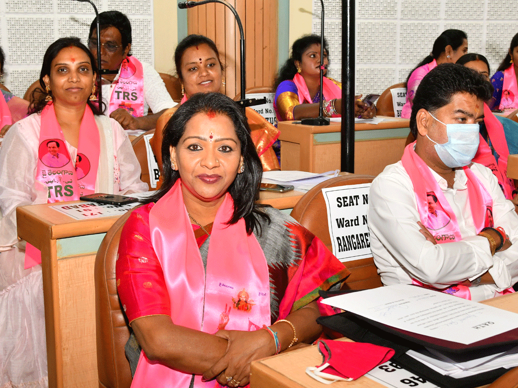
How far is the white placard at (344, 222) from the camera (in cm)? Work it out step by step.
Opposite edges: (346, 185), (354, 260)
Real size across the line of sight ≈ 24.1 cm
Size in the image = √((354 - 346)² + (260 - 185)²) = 75 px
Focal length ≈ 590 px
Distance = focal length · real size / size in the image = 590 · 24.1 / 75 = 189.6 cm
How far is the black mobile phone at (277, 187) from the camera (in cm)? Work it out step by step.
Opposite edges: (260, 186), (293, 189)
Real size across the line of sight ≈ 11.9 cm
Size in the image = √((293 - 260)² + (189 - 186)²) = 33 px
Distance = focal length · real size / size in the image = 590 · 11.9 / 33 = 212.8 cm
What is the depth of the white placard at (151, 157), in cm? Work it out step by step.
Opposite edges: (148, 134), (155, 188)
Real size across the line of sight ≈ 27.2 cm
Size in the image = √((155 - 148)² + (188 - 134)²) = 54 px
Distance = focal length · real size / size in the image = 590 · 27.2 / 54 = 297.2 cm
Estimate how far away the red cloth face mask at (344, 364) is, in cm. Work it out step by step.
Opposite edges: (317, 346), (394, 353)
Real size across the line of sight ≈ 13.0 cm
Size in the image = √((394 - 317)² + (353 - 346)²) = 77 px
Distance = focal length · real size / size in the image = 590 · 13.0 / 77 = 99.6 cm
